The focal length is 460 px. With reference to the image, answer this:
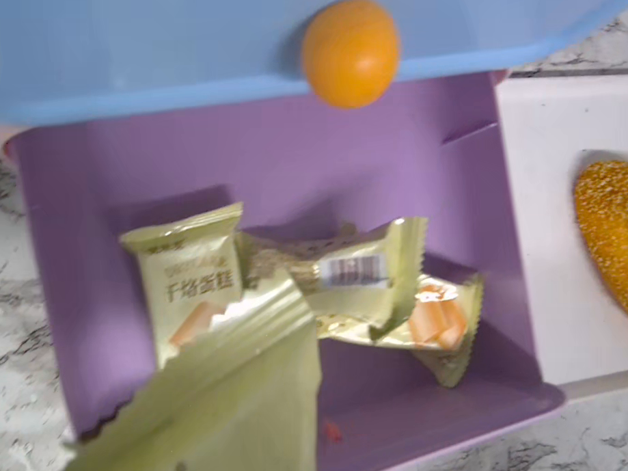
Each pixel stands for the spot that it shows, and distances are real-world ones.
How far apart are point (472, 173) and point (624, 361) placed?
0.234 metres

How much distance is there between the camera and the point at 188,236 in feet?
0.606

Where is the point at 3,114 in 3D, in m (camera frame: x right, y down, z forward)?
(-0.080, -0.029, 0.110)

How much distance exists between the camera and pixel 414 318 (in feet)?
0.712

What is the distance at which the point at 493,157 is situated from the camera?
0.216 meters

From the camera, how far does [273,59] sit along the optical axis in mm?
123

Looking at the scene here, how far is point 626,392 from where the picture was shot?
0.365 m

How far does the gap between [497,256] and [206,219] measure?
0.436 ft

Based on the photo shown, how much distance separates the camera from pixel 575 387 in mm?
346

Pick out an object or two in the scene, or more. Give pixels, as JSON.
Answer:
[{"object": "purple drawer", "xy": [295, 149]}]

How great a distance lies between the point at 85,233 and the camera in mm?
176

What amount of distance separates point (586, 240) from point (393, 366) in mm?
215

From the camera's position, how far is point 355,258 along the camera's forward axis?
0.630 ft

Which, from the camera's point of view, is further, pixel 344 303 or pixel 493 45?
pixel 344 303

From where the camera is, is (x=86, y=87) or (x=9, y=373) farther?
(x=9, y=373)

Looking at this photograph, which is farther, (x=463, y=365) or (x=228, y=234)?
(x=463, y=365)

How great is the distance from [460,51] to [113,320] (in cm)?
15.6

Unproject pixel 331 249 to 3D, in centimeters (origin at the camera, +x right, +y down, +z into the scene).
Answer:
(0.6, 0.6, 19.7)
